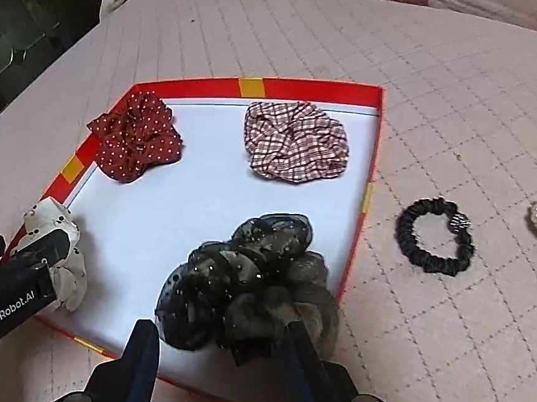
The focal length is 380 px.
Do you know how wide the red-and-white plaid scrunchie @ column 295, row 143 is? I need it in mm. A rough figure will do. Answer in JSON.
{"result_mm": 75}

